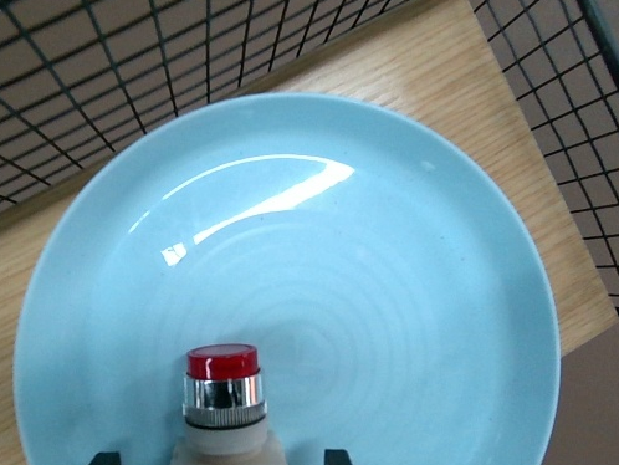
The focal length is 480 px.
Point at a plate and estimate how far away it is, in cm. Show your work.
Location: (374, 286)
Edges: (16, 338), (558, 338)
Size in pixels = 558 - 16 = 542 px
Real size ≈ 19.1 cm
Distance = focal length · real size / size in pixels = 480 · 19.1 / 542 = 16.9 cm
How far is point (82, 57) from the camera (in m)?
0.320
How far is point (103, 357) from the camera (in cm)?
16.9
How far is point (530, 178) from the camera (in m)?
0.206
